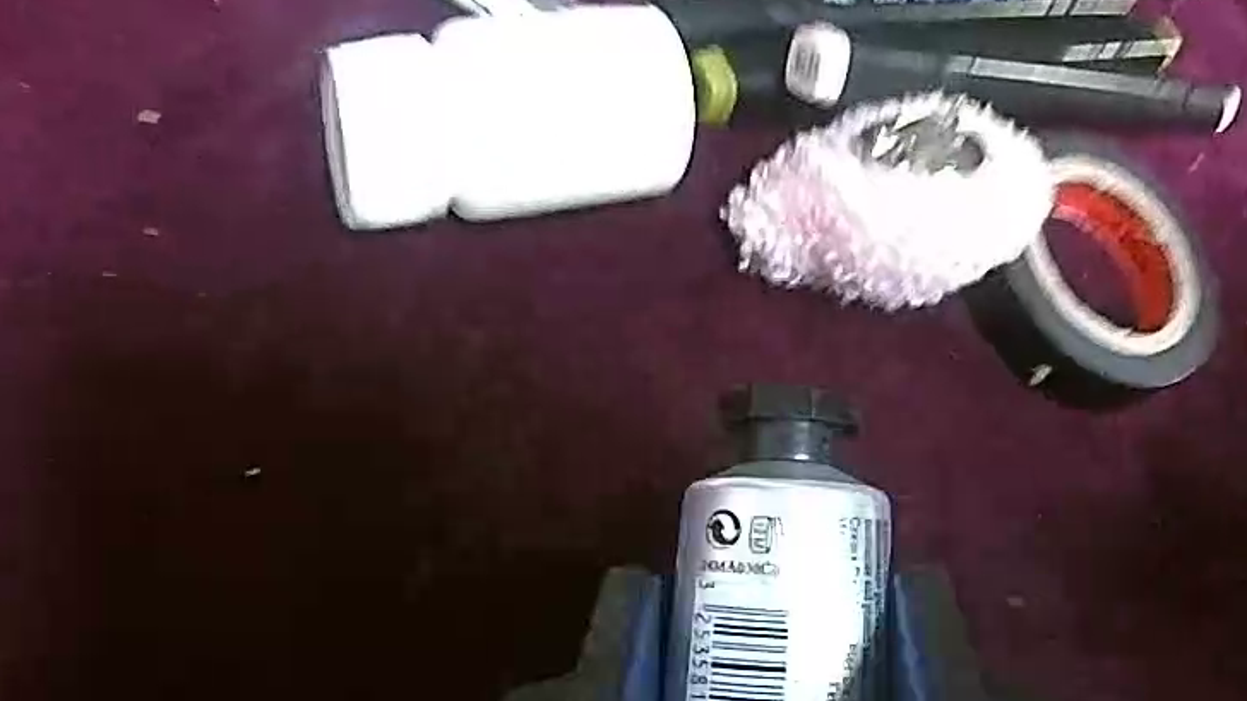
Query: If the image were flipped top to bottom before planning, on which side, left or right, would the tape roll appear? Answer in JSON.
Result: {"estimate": "right"}
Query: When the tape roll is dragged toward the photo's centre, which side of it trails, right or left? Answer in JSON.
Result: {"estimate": "right"}
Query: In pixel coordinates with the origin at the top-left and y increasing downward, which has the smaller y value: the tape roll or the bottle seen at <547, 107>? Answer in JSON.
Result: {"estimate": "the bottle"}
